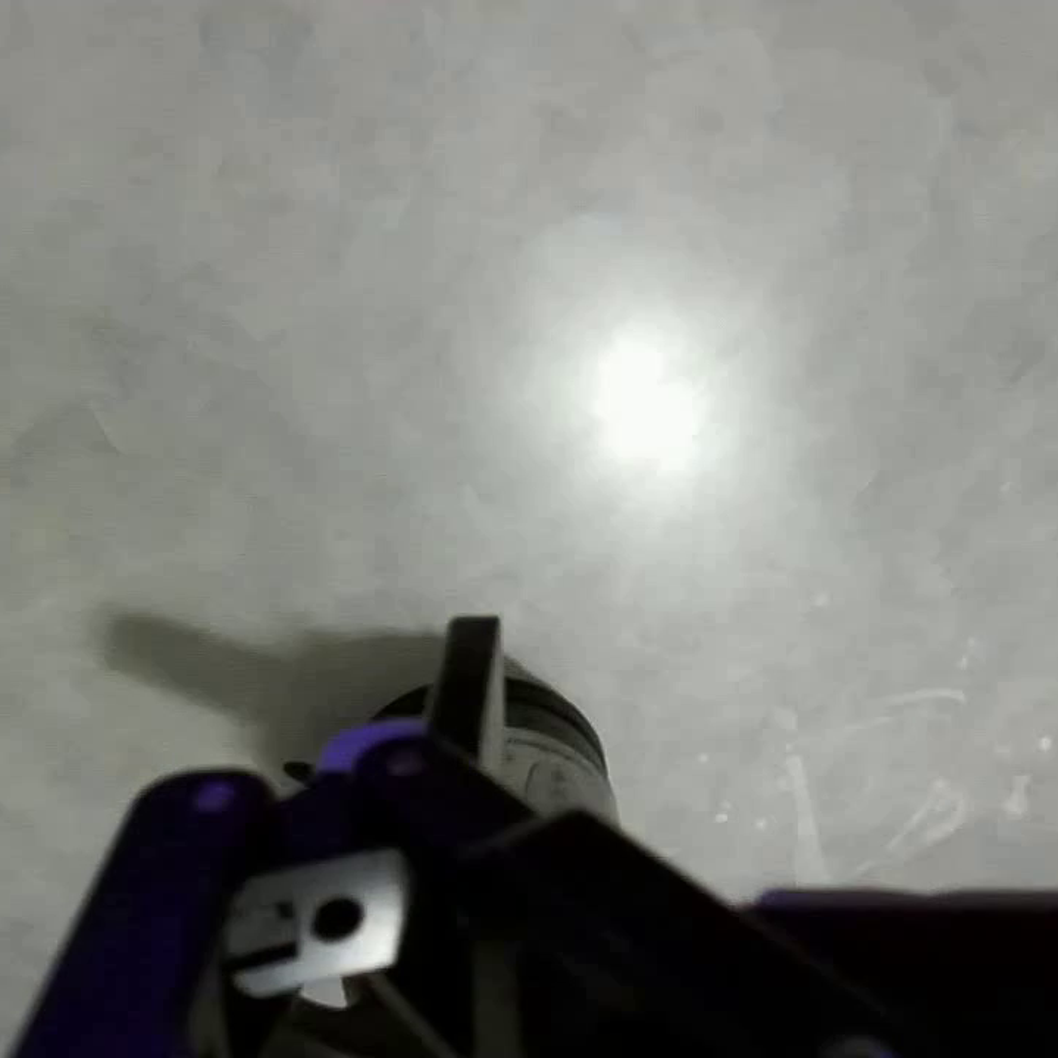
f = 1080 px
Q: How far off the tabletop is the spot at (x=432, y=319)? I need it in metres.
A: roughly 0.000 meters
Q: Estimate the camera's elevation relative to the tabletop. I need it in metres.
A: roughly 0.516 meters
